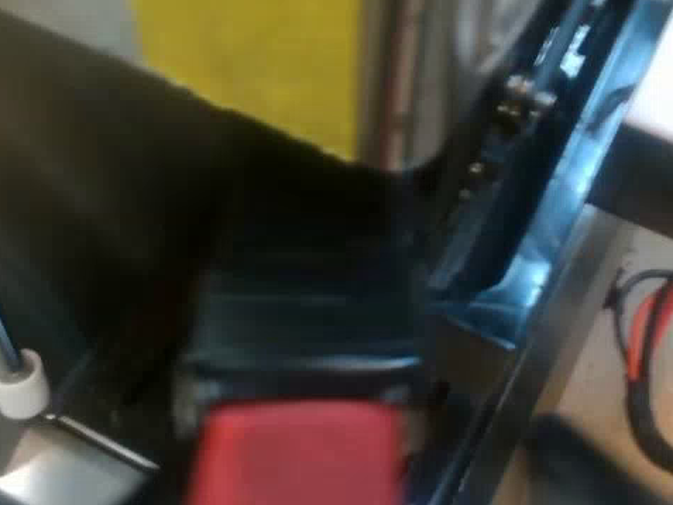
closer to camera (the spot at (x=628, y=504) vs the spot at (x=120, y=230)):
The spot at (x=628, y=504).
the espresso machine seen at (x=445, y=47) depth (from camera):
8 centimetres.
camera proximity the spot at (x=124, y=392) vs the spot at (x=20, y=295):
The spot at (x=20, y=295).
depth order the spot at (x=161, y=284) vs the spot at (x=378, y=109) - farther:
The spot at (x=161, y=284).
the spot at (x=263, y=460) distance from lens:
8 centimetres.
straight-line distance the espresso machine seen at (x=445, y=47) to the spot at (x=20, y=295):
17 centimetres.
